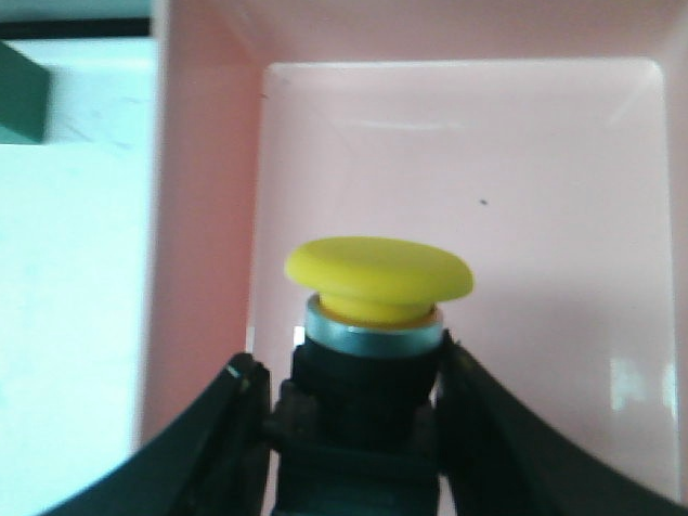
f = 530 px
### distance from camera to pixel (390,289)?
9.8 centimeters

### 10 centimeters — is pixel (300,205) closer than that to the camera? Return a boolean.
false

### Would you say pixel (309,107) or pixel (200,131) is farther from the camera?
pixel (309,107)

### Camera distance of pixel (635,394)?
26.4 centimeters

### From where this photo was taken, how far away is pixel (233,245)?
27.5 centimeters

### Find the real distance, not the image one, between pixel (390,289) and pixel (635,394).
22.1 centimeters

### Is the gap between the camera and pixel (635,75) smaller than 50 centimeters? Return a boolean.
true

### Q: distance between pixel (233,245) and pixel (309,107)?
9.4 centimeters

